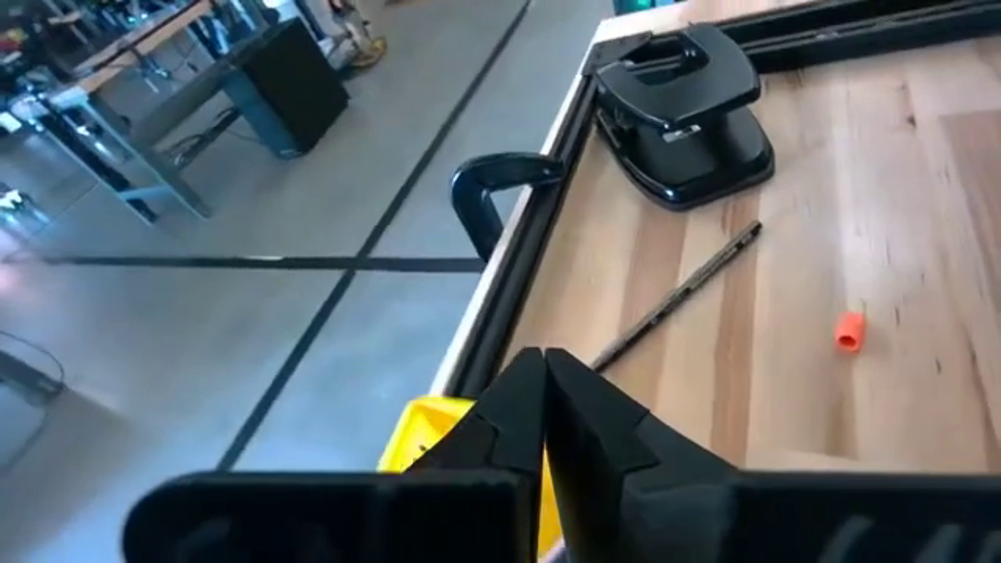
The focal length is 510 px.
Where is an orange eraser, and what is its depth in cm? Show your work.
Pixel: (850, 330)
Edge pixels: (850, 311), (850, 351)
Span in the image = 351 - 311 = 40 px
True span ≈ 2.0 cm
Distance = focal length * true span / span in the image = 510 * 2.0 / 40 = 25.5 cm
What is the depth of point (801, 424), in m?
0.230
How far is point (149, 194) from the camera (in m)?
3.009
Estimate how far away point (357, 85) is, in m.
3.509
